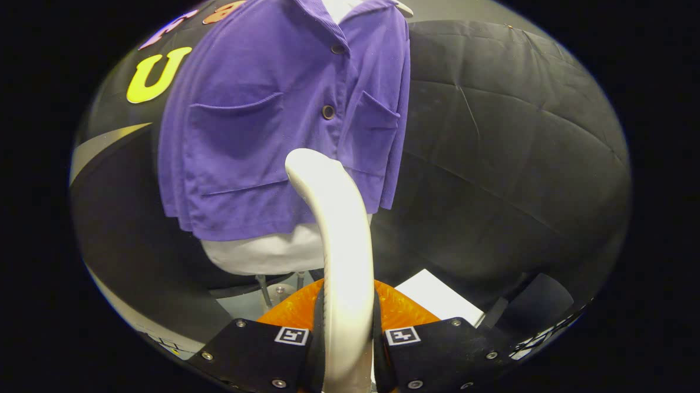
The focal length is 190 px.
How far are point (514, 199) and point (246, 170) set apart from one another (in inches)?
22.95

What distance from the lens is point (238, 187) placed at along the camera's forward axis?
0.139 meters

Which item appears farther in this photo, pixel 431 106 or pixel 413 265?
pixel 413 265

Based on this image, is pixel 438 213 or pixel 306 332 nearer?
pixel 306 332

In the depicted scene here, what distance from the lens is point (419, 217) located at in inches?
25.08

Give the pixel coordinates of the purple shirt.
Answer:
[248, 133]

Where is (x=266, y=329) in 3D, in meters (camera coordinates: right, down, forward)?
(-0.039, 0.071, 0.062)

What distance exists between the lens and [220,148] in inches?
4.94

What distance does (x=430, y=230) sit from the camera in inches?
23.97

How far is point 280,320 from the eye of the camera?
0.079 meters

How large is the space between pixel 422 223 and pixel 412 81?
584mm

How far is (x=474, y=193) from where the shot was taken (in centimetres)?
48.0

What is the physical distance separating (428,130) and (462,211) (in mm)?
314

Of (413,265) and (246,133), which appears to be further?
(413,265)

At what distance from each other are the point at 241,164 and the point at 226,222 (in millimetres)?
58

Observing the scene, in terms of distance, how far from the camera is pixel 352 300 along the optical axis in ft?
0.325

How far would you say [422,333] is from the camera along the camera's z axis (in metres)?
0.060

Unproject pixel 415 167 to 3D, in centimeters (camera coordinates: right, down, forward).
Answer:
(22.2, -11.1, 62.1)

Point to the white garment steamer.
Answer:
[340,257]
